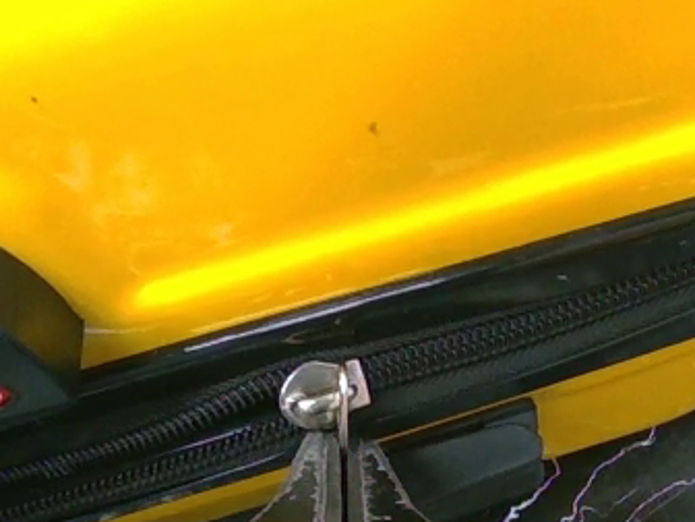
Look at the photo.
Query: Camera distance of the surface at (x=3, y=344)? Report lengths in cm.
Result: 10.8 centimeters
Query: In the actual world, the surface at (x=619, y=208) is how far from the surface at (x=398, y=90)? Report lengths in cm.
Result: 4.2 centimeters
Query: Guess how far the surface at (x=691, y=170) is from the lens. Report lengths in cm.
Result: 11.9 centimeters
